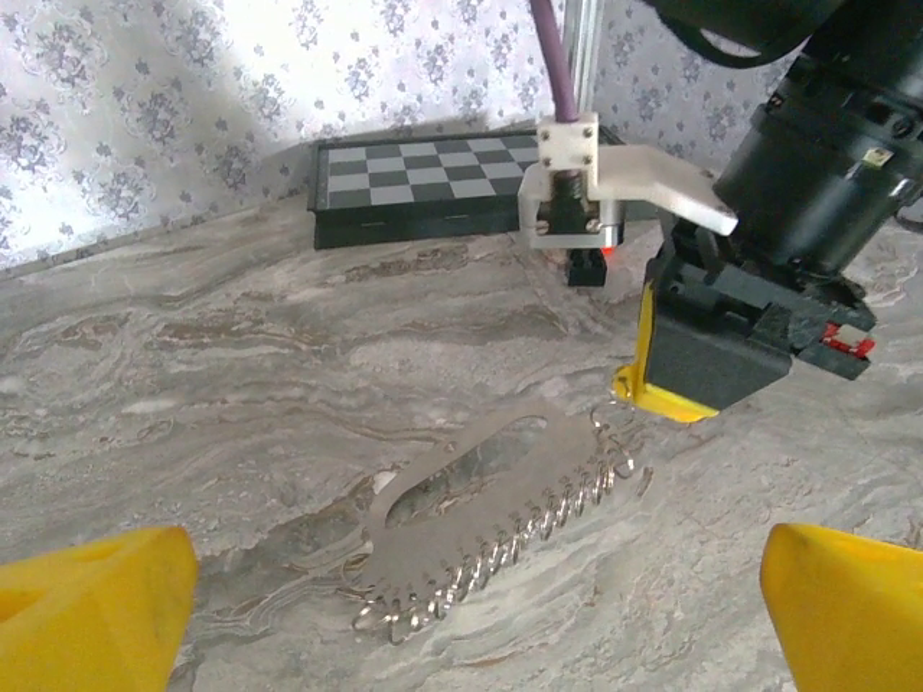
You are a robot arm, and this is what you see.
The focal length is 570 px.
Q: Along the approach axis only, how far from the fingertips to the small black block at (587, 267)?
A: About 0.396m.
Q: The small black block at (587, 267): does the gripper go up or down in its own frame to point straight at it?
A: Shift down.
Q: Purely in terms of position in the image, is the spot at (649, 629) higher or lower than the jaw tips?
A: In the image, the spot at (649, 629) appears lower than the jaw tips.
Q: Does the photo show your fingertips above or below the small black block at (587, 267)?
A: In the photo, the fingertips are below the small black block at (587, 267).
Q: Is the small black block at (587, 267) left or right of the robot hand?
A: Right, I think.
